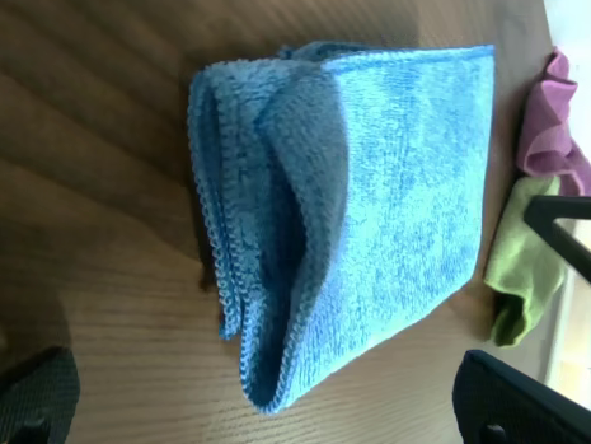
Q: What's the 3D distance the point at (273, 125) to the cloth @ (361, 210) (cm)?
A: About 4.9 centimeters
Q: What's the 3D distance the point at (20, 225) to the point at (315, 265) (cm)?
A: About 7.3 centimeters
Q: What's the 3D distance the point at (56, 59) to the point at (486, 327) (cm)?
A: About 49.5 centimeters
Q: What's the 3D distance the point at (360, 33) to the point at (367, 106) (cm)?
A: About 7.3 centimeters
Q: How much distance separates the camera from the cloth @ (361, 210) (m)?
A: About 0.144 meters
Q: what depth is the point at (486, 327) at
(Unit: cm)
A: About 47.7 centimeters
